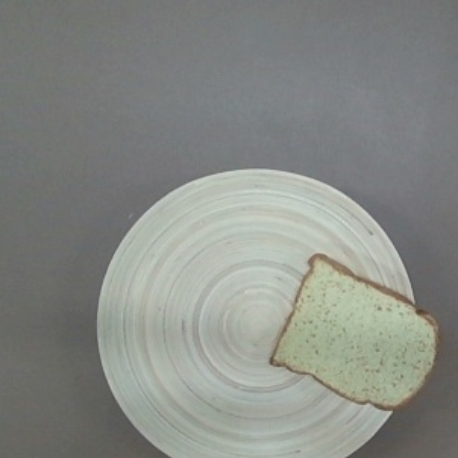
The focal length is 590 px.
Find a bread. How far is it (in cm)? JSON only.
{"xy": [352, 334], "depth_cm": 54.7}
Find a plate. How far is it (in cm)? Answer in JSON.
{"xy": [203, 276], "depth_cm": 56.8}
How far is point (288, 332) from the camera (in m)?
0.56
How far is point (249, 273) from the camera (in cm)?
57.1
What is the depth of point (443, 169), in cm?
57.2
